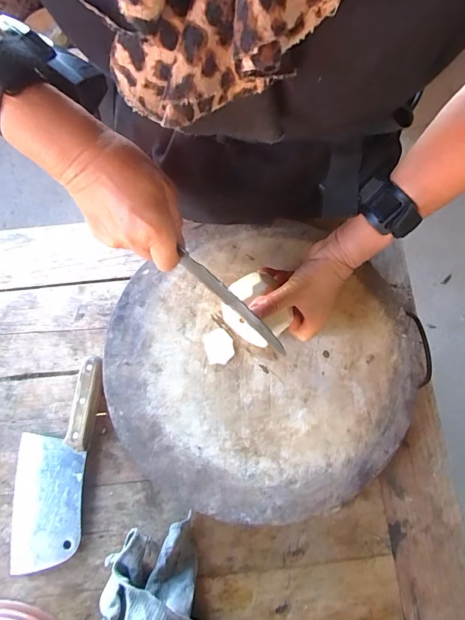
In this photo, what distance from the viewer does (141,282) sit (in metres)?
0.43

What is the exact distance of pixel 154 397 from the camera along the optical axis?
1.313ft

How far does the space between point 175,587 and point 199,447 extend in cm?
14.1

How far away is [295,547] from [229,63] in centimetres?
45.5

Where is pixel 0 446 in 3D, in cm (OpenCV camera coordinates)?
(-27.1, 15.9, 42.7)

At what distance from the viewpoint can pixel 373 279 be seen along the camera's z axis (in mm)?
433

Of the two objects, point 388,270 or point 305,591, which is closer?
point 305,591

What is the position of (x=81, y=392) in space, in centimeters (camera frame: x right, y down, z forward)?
(-17.3, 9.4, 42.0)

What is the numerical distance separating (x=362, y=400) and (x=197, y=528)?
0.23 m

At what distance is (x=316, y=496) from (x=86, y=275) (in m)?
0.38

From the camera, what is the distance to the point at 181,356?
41.2cm

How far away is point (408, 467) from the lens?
43.1 cm

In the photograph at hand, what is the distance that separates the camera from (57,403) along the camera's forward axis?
1.437 feet

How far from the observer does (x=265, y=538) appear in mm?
412

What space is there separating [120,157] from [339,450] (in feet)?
1.15

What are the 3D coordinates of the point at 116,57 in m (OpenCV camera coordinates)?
(-0.054, -0.118, 0.171)

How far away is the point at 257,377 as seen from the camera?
0.41 metres

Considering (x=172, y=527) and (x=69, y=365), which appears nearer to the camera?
(x=172, y=527)

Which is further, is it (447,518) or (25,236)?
(25,236)

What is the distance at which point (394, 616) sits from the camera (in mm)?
394

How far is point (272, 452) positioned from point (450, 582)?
0.800 ft
